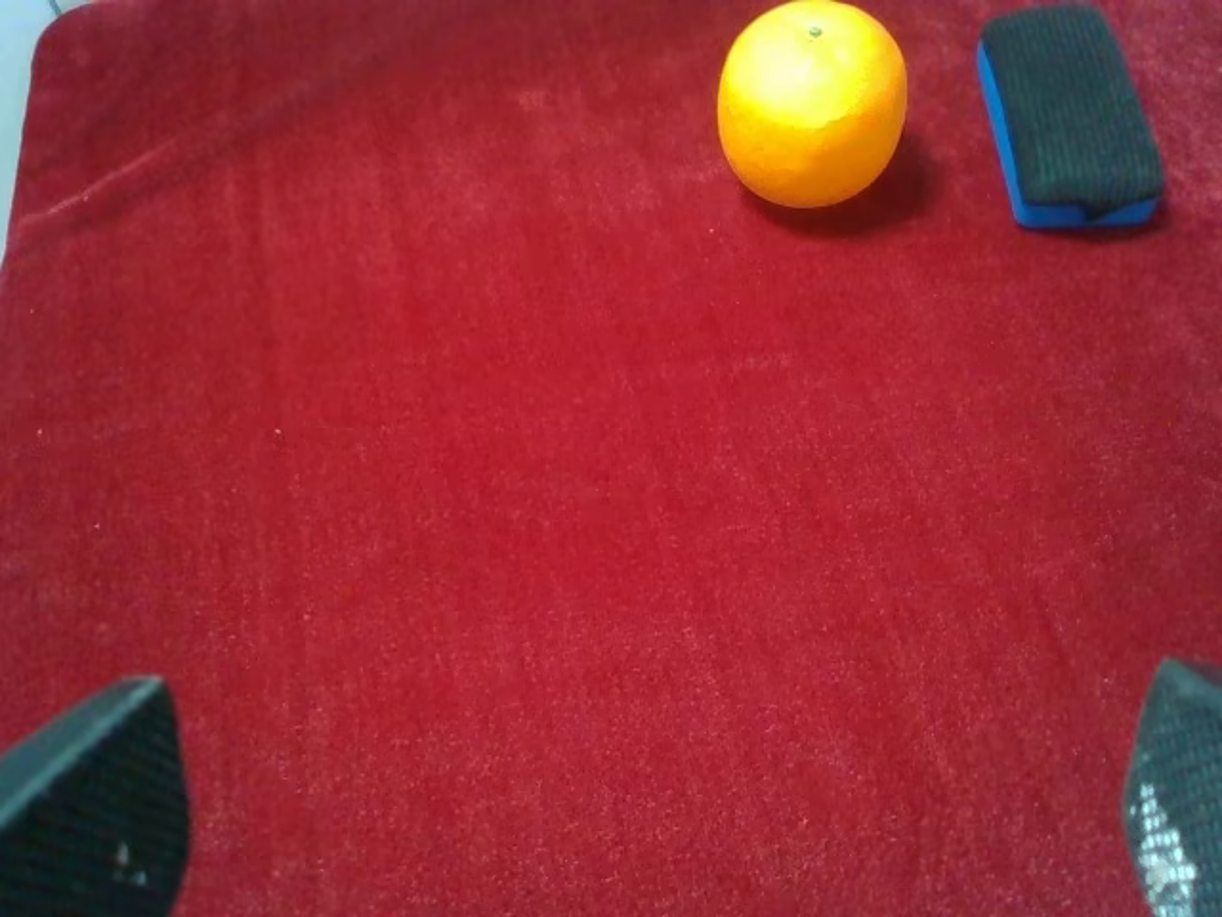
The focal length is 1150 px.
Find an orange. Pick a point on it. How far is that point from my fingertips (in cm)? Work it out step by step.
Where the fingertips would meet: pixel (653, 748), depth ≈ 12.4 cm
Orange: pixel (812, 94), depth ≈ 43.5 cm
Ahead = object depth - fingertip depth = 43.5 - 12.4 = 31.1 cm
Right of the fingertips ≈ 6.8 cm
Down from the fingertips ≈ -16.9 cm
Straight-line distance = √(ahead² + right² + down²) = √(31.1² + 6.8² + (-16.9)²) = 36.0 cm
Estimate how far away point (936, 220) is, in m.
0.481
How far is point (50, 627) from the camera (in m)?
0.403
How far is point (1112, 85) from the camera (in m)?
0.477
